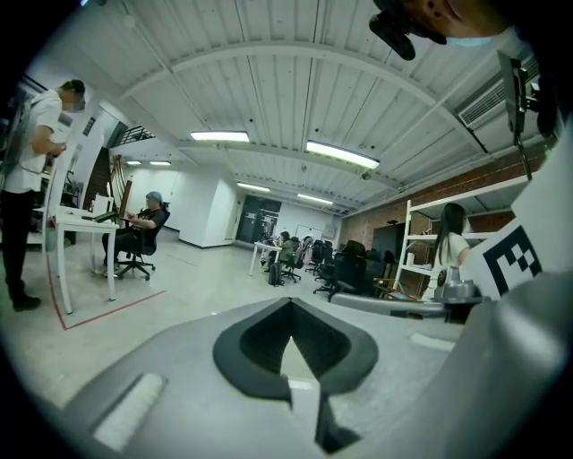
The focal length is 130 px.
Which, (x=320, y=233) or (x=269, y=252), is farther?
(x=320, y=233)

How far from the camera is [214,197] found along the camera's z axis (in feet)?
12.79

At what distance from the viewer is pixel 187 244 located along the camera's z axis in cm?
378.2

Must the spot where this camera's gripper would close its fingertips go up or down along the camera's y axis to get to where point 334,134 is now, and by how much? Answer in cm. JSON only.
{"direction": "up", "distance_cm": 167.9}

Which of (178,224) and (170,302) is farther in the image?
(178,224)

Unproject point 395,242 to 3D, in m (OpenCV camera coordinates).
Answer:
(1.946, 0.185, 2.134)

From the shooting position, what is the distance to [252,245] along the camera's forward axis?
17.643 feet

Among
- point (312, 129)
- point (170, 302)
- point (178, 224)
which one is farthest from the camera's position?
point (178, 224)

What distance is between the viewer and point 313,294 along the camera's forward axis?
2628 millimetres

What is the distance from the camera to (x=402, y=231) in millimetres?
2025

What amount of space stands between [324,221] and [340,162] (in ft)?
8.54

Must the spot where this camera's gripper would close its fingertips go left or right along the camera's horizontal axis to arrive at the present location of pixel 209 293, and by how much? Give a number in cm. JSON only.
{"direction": "left", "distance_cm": 112.2}

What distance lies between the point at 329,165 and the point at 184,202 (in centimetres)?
451.6

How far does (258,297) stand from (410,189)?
11.584ft

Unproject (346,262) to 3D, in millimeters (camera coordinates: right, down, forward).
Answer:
(703, 371, 1602)

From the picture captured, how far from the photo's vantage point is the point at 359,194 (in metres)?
4.01

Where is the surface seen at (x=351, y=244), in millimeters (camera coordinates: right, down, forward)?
(789, 151, 1645)

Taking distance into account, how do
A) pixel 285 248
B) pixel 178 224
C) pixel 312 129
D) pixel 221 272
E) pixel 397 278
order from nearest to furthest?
pixel 397 278
pixel 312 129
pixel 221 272
pixel 285 248
pixel 178 224

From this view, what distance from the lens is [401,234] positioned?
6.678 feet

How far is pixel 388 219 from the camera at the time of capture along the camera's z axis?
2937mm

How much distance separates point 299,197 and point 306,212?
600 mm

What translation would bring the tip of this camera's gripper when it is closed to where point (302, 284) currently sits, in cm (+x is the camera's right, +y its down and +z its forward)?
(29.0, 118.7, 298.8)

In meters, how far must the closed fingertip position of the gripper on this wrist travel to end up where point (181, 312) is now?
1.66

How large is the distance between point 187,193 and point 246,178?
2107 millimetres

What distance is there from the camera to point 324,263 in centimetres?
350.8

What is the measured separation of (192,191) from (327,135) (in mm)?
4305

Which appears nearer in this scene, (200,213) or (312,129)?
(312,129)
